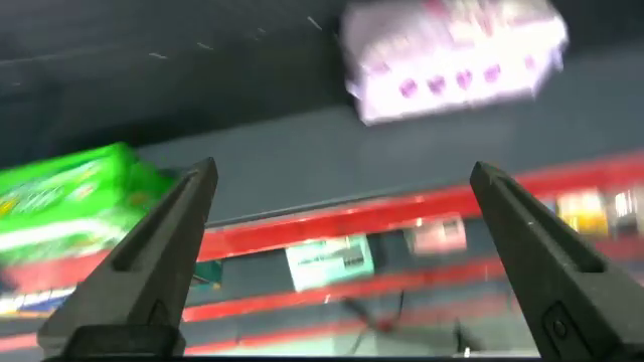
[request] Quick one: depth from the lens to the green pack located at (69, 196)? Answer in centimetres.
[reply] 31.4 centimetres
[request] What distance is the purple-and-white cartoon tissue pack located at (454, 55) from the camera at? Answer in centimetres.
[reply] 34.1 centimetres
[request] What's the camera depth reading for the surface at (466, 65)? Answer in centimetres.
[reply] 35.0 centimetres
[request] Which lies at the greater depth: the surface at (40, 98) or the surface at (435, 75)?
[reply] the surface at (40, 98)
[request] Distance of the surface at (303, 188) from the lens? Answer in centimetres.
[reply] 38.8 centimetres
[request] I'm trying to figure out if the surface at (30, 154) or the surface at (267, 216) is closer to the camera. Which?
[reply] the surface at (267, 216)
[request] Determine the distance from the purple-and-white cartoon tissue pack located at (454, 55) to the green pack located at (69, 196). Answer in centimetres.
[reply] 40.4 centimetres
